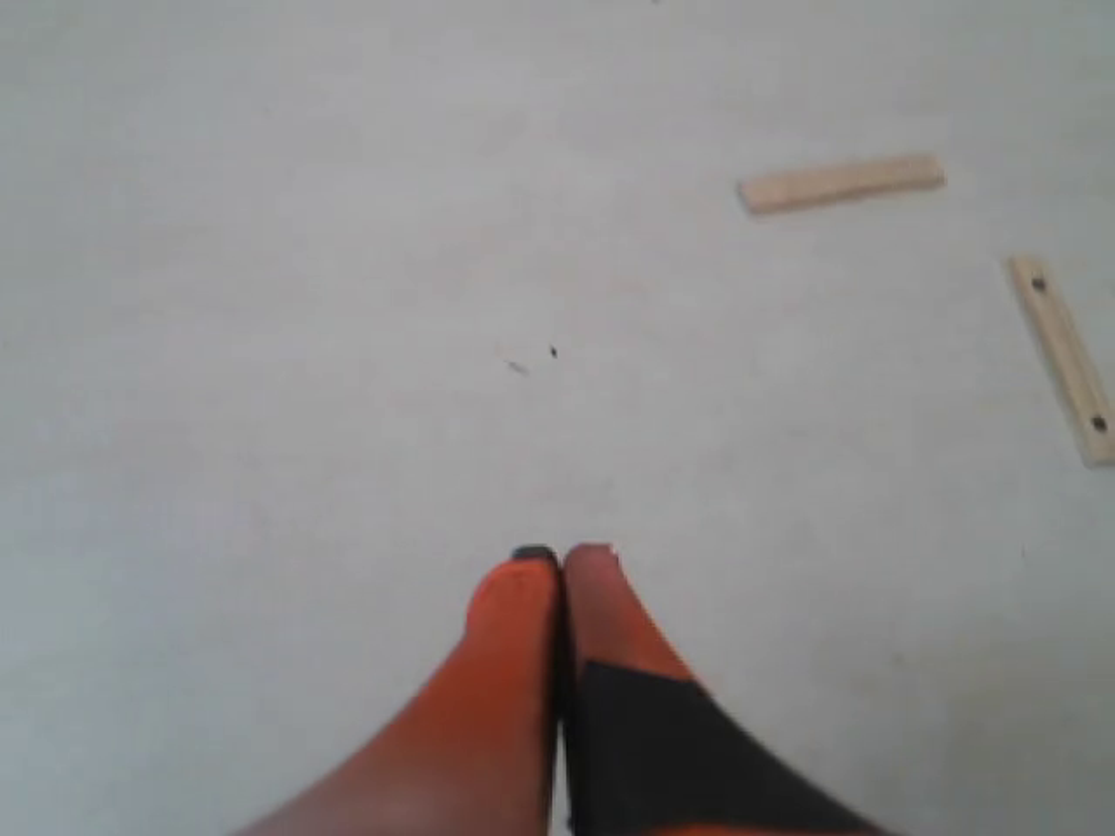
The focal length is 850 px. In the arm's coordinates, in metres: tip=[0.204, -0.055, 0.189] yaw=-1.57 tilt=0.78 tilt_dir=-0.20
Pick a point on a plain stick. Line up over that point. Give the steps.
Plain stick: pixel (842, 183)
Spot straight below the gripper: (448, 688)
Gap right in the image ≈ 0.185 m
Gap up in the image ≈ 0.239 m
Image right, in the arm's axes = (cos(yaw), sin(yaw)) = (cos(-1.57), sin(-1.57)) = (0.001, -1.000)
Image up, in the arm's axes = (-sin(yaw), cos(yaw)) = (1.000, 0.001)
Move = gap right * image right + gap up * image up = 0.185 * (0.001, -1.000) + 0.239 * (1.000, 0.001) = (0.239, -0.185) m
Target = tip + move = (0.204, -0.055) + (0.239, -0.185) = (0.443, -0.240) m
Distance to move = sqrt(0.239^2 + (-0.185)^2) = 0.302 m
Lined up before the move (within 0.02 m)? 0.302 >= 0.02, so no
